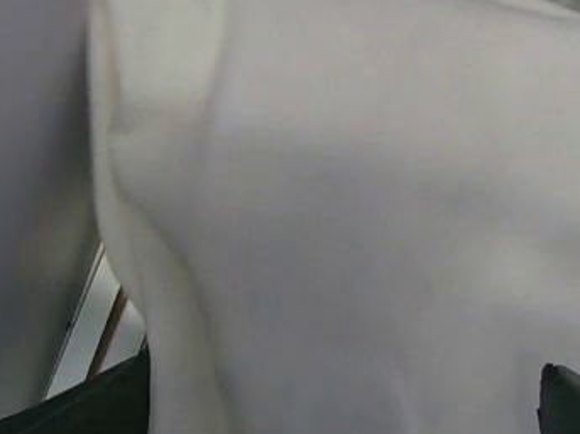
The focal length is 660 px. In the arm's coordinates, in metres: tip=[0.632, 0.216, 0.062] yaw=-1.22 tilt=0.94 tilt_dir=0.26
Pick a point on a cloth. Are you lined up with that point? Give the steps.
Cloth: at (386, 196)
Going straight down, the gripper lands at: (337, 368)
Offset right in the picture ≈ 0.013 m
Offset up in the picture ≈ 0.047 m
Picture right, in the arm's axes = (cos(yaw), sin(yaw)) = (cos(-1.22), sin(-1.22)) = (0.344, -0.939)
Picture up, in the arm's axes = (-sin(yaw), cos(yaw)) = (0.939, 0.344)
Move = offset right * picture right + offset up * picture up = 0.013 * (0.344, -0.939) + 0.047 * (0.939, 0.344) = (0.049, 0.004) m
Target = tip + move = (0.632, 0.216) + (0.049, 0.004) = (0.681, 0.220) m
Length of the move = sqrt(0.049^2 + 0.004^2) = 0.049 m
Lined up (within 0.02 m)? 0.049 >= 0.02, so no
